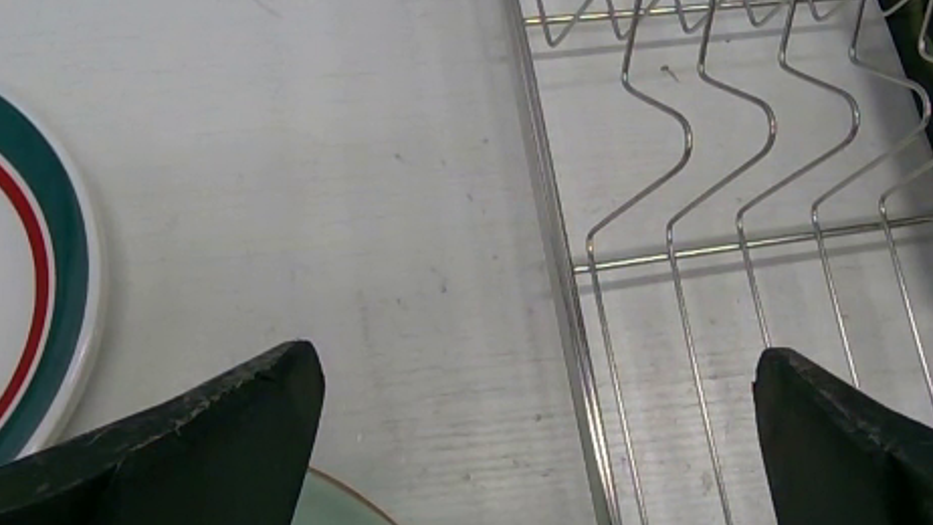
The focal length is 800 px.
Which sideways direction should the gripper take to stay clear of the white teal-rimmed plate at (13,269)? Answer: right
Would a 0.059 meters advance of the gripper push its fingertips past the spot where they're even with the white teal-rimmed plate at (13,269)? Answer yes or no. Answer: no
